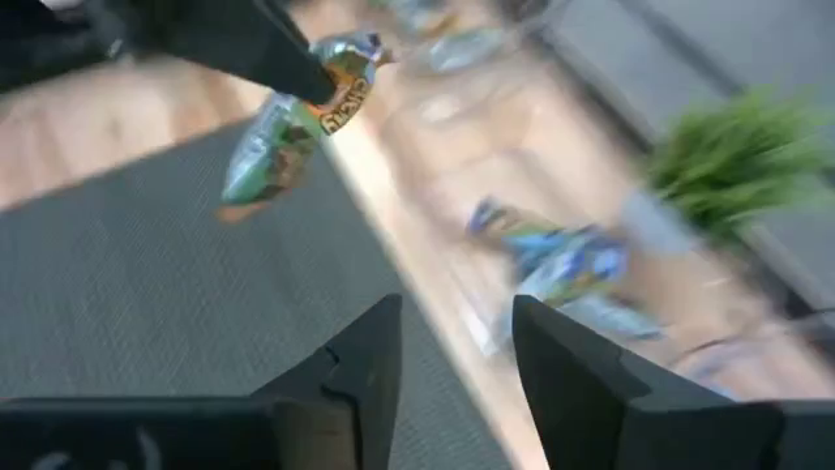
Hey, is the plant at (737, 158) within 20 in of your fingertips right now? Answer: yes
